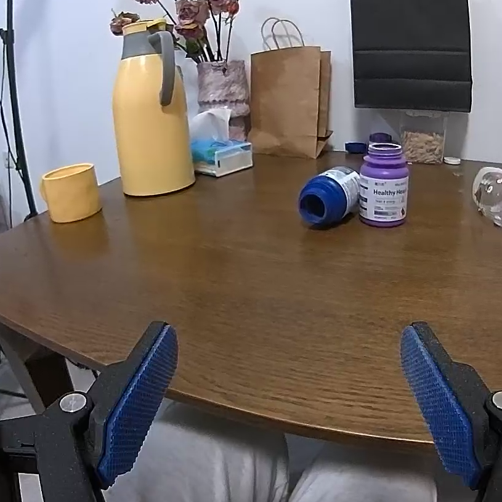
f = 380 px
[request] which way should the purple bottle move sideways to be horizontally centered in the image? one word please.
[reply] Left
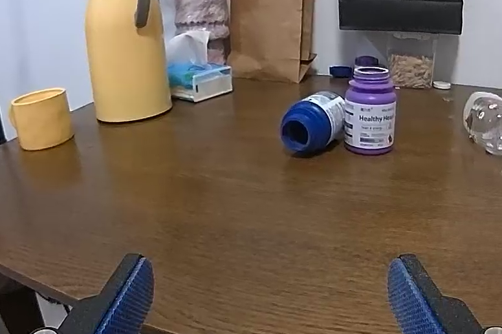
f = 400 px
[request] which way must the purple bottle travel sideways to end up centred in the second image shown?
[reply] Left
